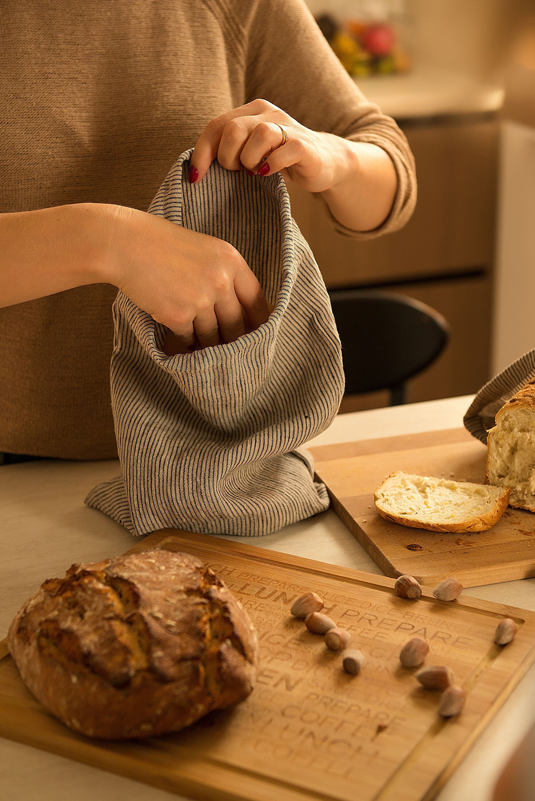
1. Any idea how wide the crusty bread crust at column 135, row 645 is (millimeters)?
176 millimeters, roughly.
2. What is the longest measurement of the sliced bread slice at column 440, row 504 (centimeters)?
Approximately 11.8 centimeters.
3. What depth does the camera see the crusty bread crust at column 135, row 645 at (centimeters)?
I'd say 84.0 centimeters.
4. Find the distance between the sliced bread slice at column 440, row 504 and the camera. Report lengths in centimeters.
Depth: 107.0 centimeters.
